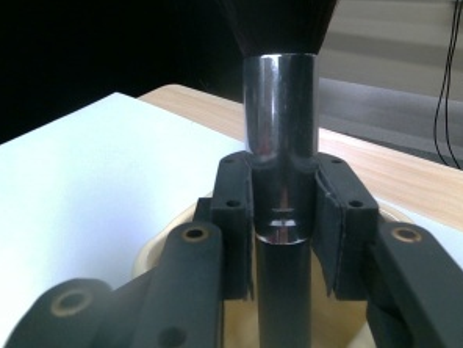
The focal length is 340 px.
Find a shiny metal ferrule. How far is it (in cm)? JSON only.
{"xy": [279, 74], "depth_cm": 8.2}
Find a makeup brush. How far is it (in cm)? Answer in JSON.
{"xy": [279, 3], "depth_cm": 7.6}
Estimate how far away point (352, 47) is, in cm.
136.2
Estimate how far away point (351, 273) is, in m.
0.077
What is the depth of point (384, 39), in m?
1.267
